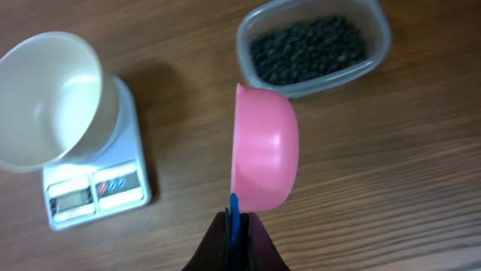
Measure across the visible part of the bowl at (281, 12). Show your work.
Real size: about 16.3 cm
Opposite edges: (237, 48), (388, 48)
Size in pixels = 388 - 237 = 151 px
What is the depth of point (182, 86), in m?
0.37
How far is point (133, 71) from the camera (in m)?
0.39
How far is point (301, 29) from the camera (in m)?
0.30
